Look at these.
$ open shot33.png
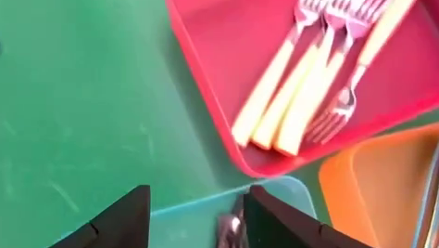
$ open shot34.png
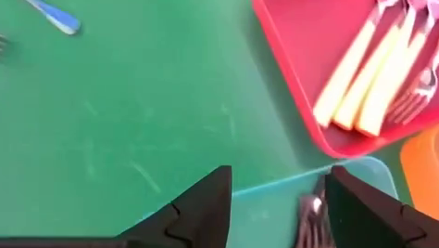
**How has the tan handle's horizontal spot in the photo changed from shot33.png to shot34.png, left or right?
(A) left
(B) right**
B

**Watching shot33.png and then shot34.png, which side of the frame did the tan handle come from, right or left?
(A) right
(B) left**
B

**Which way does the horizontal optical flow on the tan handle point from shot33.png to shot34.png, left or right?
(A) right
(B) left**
A

